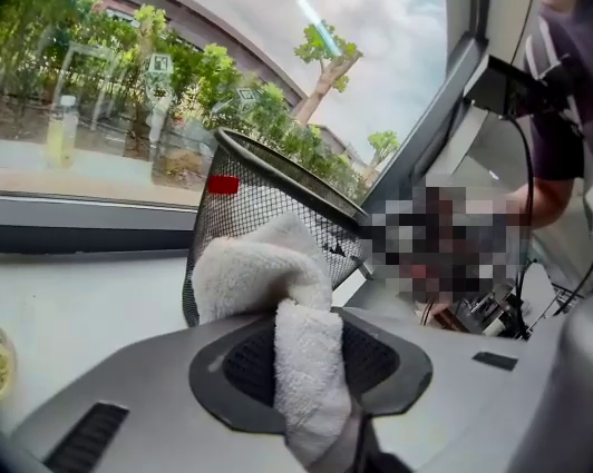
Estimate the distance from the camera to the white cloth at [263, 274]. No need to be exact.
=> 87 millimetres
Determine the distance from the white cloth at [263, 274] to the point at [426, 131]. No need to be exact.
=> 1237 millimetres
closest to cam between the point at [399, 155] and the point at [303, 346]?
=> The point at [303, 346]
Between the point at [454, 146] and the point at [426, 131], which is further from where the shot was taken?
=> The point at [454, 146]
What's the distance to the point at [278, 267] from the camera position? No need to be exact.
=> 88 millimetres
